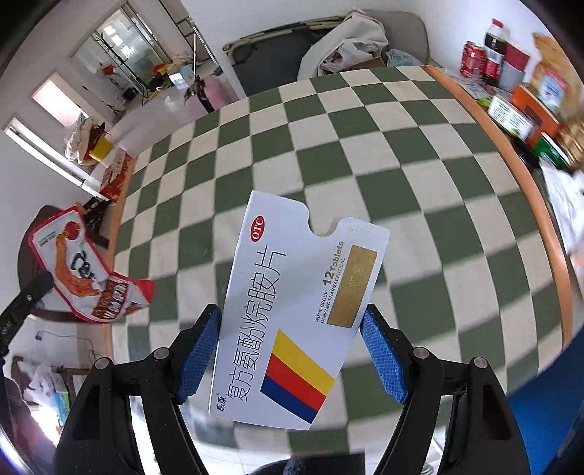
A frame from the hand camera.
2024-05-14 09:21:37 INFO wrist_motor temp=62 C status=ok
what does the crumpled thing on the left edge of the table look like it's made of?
It looks like thin, shiny plastic, like a wrapper or bag.

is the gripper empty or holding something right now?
Holding something

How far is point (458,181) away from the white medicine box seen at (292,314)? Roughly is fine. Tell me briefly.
The estimated distance from the white medicine box seen at (292,314) to point (458,181) is 13 in.

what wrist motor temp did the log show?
62 C

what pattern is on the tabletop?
It has a checkerboard pattern of dark green and white squares.

